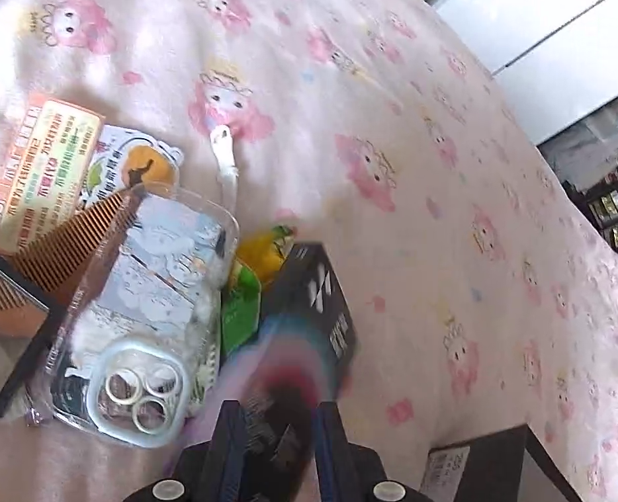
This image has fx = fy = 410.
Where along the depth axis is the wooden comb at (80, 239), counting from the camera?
Roughly 18.2 cm.

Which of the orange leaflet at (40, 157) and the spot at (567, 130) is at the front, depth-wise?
The orange leaflet at (40, 157).

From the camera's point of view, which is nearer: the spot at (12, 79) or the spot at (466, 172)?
The spot at (12, 79).

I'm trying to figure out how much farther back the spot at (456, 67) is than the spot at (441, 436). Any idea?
Roughly 46.6 cm.

